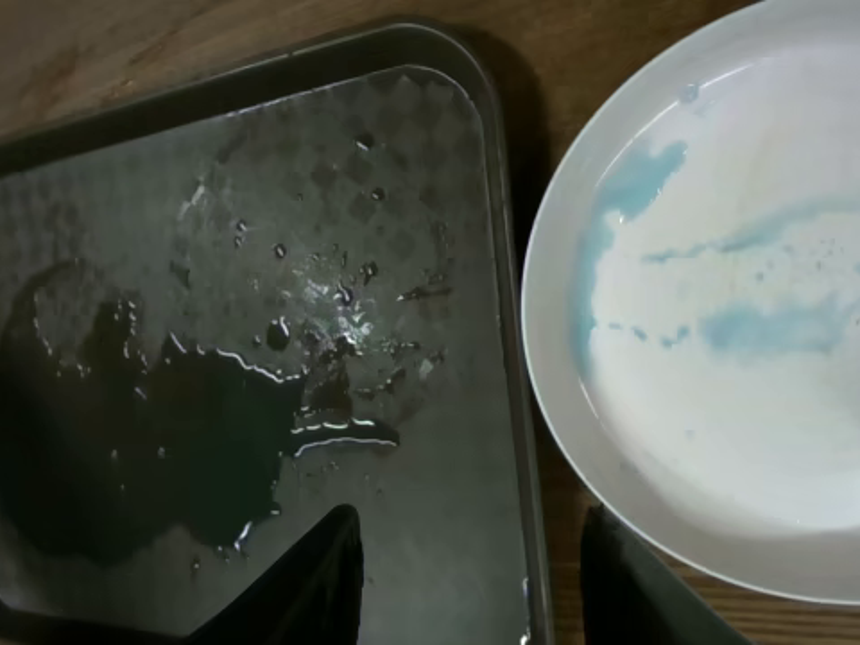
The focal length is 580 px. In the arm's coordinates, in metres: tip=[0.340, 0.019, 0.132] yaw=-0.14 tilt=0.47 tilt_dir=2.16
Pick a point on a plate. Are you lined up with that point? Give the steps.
Plate: at (789, 296)
Spot straight below the gripper: (586, 387)
Gap right in the picture ≈ 0.068 m
Gap up in the picture ≈ 0.035 m
Picture right, in the arm's axes = (cos(yaw), sin(yaw)) = (cos(-0.14), sin(-0.14)) = (0.990, -0.140)
Picture up, in the arm's axes = (-sin(yaw), cos(yaw)) = (0.140, 0.990)
Move = gap right * picture right + gap up * picture up = 0.068 * (0.990, -0.140) + 0.035 * (0.140, 0.990) = (0.072, 0.025) m
New position = tip + move = (0.340, 0.019) + (0.072, 0.025) = (0.412, 0.044) m
Length of the move = sqrt(0.072^2 + 0.025^2) = 0.076 m
Lined up (within 0.02 m)? 0.076 >= 0.02, so no
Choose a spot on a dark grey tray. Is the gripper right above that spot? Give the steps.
Dark grey tray: at (131, 429)
Spot straight below the gripper: (586, 387)
Gap right in the picture ≈ -0.247 m
Gap up in the picture ≈ -0.044 m
Picture right, in the arm's axes = (cos(yaw), sin(yaw)) = (cos(-0.14), sin(-0.14)) = (0.990, -0.140)
Picture up, in the arm's axes = (-sin(yaw), cos(yaw)) = (0.140, 0.990)
Move = gap right * picture right + gap up * picture up = -0.247 * (0.990, -0.140) + (-0.044) * (0.140, 0.990) = (-0.251, -0.009) m
New position = tip + move = (0.340, 0.019) + (-0.251, -0.009) = (0.089, 0.010) m
Length of the move = sqrt((-0.251)^2 + (-0.009)^2) = 0.251 m
Lined up (within 0.02 m)? 0.251 >= 0.02, so no
